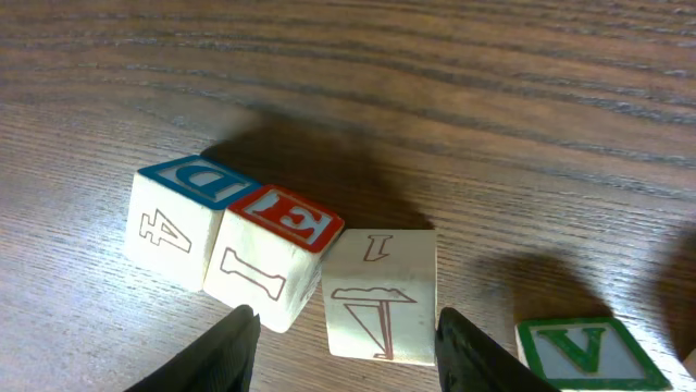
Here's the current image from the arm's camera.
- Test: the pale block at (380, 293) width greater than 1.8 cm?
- Yes
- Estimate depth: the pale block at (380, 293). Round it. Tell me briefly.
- Estimated at 10 cm.
